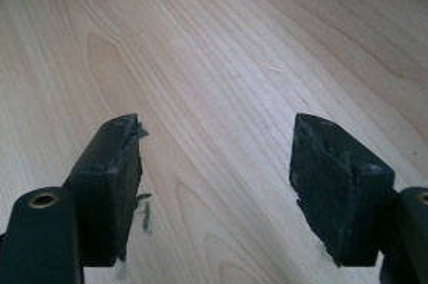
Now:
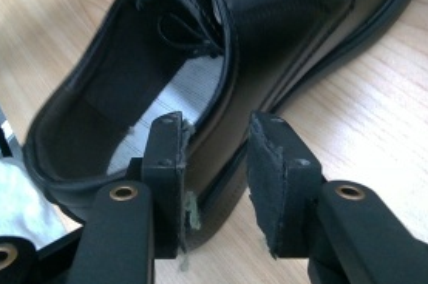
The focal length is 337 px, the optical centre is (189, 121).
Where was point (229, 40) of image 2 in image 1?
moved
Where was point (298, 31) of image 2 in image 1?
moved
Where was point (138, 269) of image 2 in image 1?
on the gripper
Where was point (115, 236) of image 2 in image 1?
on the gripper
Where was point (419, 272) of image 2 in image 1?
on the gripper
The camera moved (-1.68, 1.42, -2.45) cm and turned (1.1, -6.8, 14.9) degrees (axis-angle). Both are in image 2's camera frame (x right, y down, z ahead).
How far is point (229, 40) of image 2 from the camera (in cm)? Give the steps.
In image 1: it moved, so can't triangulate
Depth ≈ 12.5 cm
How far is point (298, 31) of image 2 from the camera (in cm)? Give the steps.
In image 1: it moved, so can't triangulate
Depth ≈ 13.8 cm
